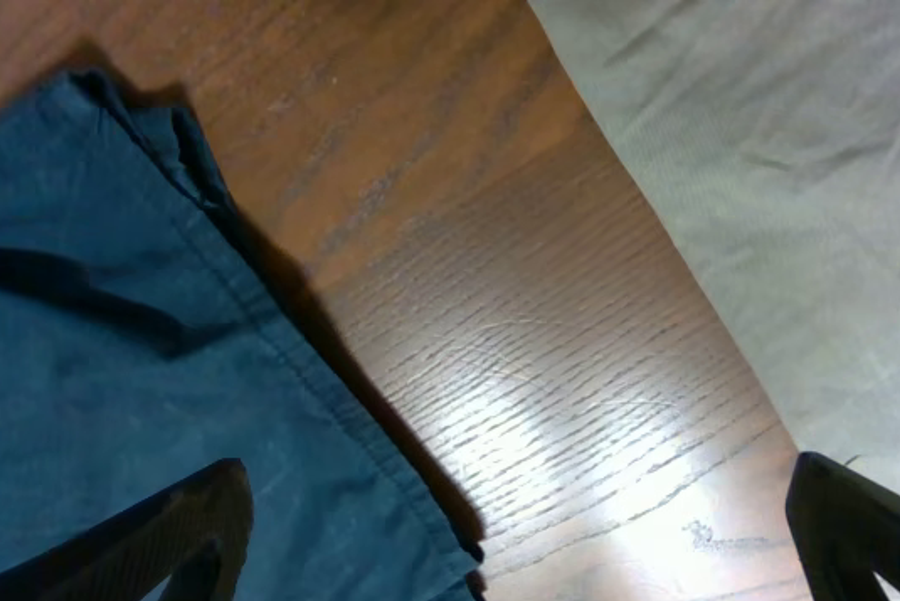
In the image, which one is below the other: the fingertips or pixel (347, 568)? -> pixel (347, 568)
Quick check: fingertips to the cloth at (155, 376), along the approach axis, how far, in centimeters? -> 12.6
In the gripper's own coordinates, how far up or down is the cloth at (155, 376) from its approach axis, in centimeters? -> 5.5 down
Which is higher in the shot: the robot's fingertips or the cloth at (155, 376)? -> the cloth at (155, 376)
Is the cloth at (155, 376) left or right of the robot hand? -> left
